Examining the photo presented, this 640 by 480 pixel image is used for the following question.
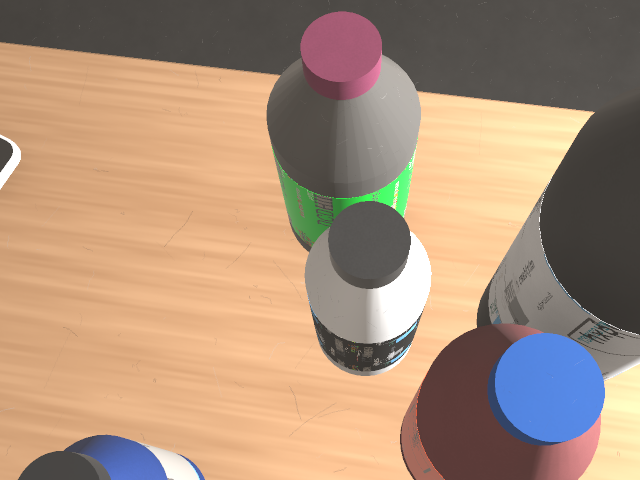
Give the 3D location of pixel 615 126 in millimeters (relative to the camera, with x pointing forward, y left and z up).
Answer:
(222, -86, 33)

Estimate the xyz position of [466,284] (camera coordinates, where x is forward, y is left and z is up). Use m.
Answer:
(0.419, -0.080, -0.024)

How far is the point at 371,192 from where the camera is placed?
33.3 centimetres

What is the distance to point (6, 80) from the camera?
1.557ft

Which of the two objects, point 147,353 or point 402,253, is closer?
point 402,253

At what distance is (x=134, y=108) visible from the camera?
0.46 metres

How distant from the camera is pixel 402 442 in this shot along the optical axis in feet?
1.22

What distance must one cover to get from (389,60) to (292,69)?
0.138 ft

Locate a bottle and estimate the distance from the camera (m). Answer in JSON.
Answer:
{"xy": [342, 125], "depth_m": 0.300}

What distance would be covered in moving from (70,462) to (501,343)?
0.15 m

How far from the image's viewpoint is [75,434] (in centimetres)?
40.2

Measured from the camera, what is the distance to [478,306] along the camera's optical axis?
0.41m

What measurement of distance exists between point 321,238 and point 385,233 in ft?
0.15

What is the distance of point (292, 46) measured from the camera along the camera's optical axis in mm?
1301

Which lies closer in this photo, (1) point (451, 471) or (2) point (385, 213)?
(1) point (451, 471)

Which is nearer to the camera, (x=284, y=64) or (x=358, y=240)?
(x=358, y=240)

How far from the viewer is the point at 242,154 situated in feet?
1.48

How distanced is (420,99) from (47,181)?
226 millimetres
